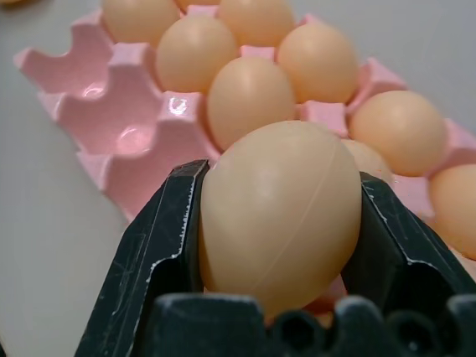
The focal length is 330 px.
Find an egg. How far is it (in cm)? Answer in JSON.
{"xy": [281, 193], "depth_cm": 6.9}
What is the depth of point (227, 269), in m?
0.069
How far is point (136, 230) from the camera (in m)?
0.067
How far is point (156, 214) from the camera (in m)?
0.069
